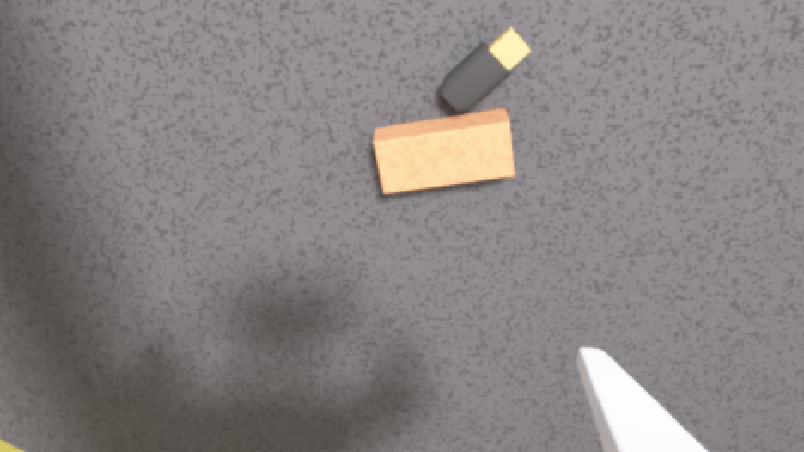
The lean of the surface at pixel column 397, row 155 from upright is 90°.
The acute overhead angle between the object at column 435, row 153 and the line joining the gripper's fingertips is 11°.
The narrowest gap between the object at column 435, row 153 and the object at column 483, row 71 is 0.2 inches.
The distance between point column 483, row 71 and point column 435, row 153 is 1.7 inches.
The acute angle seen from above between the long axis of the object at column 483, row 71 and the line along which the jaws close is 46°.
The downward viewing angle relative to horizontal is 59°.
